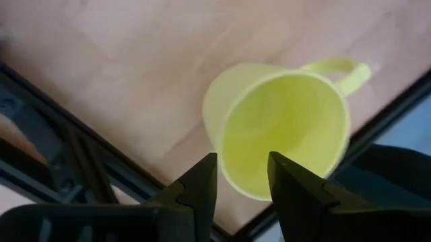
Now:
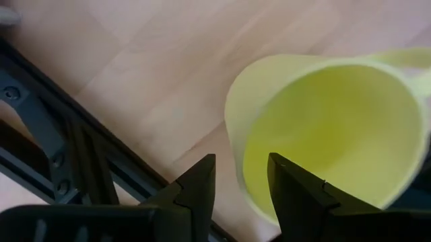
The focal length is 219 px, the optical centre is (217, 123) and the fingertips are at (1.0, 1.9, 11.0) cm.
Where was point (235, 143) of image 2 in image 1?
[214, 139]
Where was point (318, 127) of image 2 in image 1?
[280, 122]
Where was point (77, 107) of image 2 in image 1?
[67, 114]
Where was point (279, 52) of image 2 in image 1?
[244, 61]
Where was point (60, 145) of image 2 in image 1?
[58, 148]
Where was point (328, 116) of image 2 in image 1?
[286, 113]
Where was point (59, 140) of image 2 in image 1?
[57, 143]
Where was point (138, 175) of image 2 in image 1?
[128, 172]
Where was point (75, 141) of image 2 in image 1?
[72, 145]
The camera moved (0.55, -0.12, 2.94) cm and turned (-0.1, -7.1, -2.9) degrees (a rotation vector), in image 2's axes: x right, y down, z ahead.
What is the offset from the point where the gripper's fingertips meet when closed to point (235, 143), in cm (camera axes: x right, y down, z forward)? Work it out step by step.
Match in image 1: (214, 139)
Lens distortion: small
Without the rotation = (214, 139) rotated by (0.1, 7.1, 2.9) degrees = (240, 139)
Parallax in x = 240 − 235 = 5 px, too small to triangulate
Depth ≈ 9.5 cm
Right of the camera = (x − centre x) × depth ÷ focal length = (235 − 217) × 9.5 ÷ 219 = 0.8 cm
Down from the camera = (y − centre y) × depth ÷ focal length = (143 − 123) × 9.5 ÷ 219 = 0.9 cm
From the fingertips = (right, down, depth) − fingertips = (0.8, 0.9, 9.5) − (1.0, 1.9, 11.0) = (-0.2, -1.0, -1.5) cm
Between the fingers? maybe
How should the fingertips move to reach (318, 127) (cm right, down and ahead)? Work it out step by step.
Match in image 1: (280, 122)
Lens distortion: small
Without the rotation = (280, 122) rotated by (0.1, 7.1, 2.9) degrees = (311, 126)
Parallax in x = 311 − 318 = -7 px, too small to triangulate
Depth ≈ 17.0 cm
Right of the camera = (x − centre x) × depth ÷ focal length = (318 − 217) × 17.0 ÷ 219 = 7.8 cm
Down from the camera = (y − centre y) × depth ÷ focal length = (127 − 123) × 17.0 ÷ 219 = 0.3 cm
From the fingertips = (right, down, depth) − fingertips = (7.8, 0.3, 17.0) − (1.0, 1.9, 11.0) = (6.8, -1.6, 6.0) cm
Between the fingers? no
